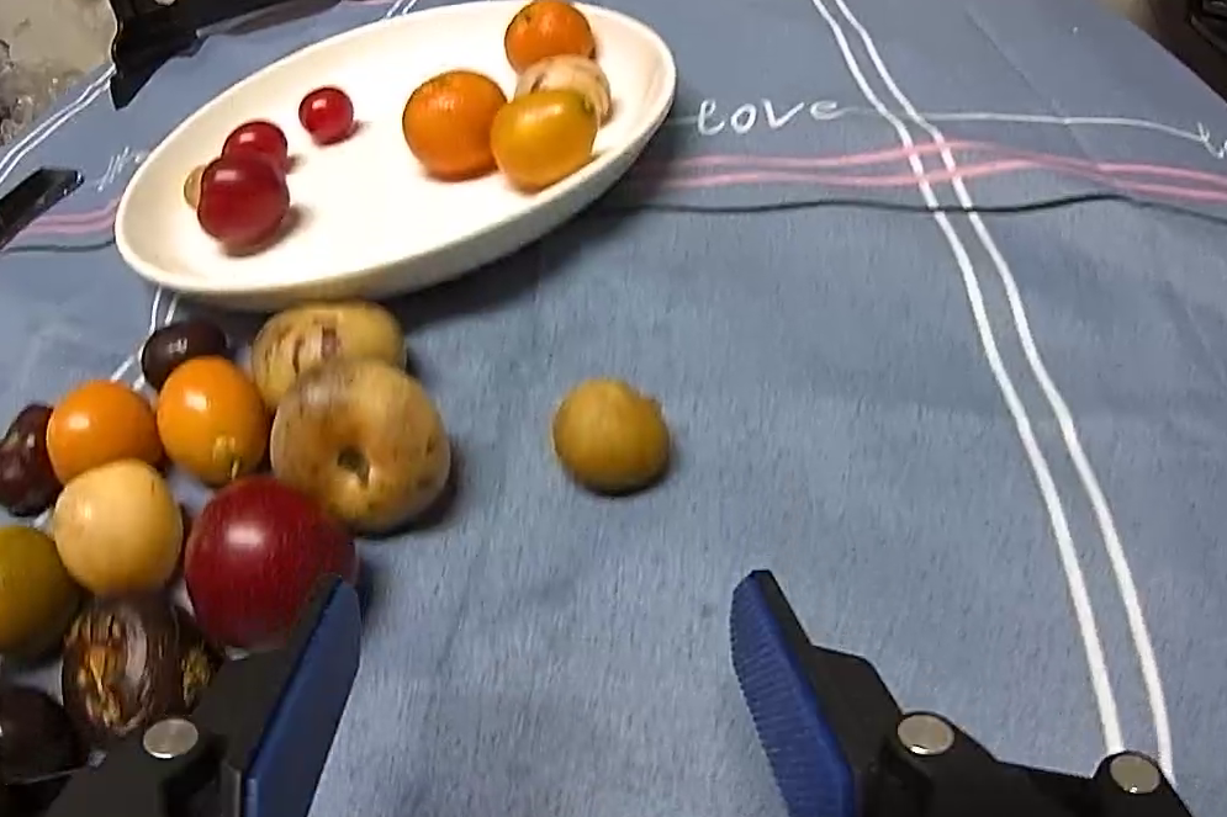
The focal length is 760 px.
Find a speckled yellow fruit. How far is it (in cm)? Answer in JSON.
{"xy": [611, 439], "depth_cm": 17.9}
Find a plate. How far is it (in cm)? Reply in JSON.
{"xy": [377, 227], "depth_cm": 29.2}
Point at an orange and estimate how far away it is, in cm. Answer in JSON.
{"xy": [447, 116], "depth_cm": 28.4}
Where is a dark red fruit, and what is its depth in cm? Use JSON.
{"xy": [241, 205], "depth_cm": 27.8}
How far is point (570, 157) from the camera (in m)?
0.27
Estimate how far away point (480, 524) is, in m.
0.19
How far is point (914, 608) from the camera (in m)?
0.15
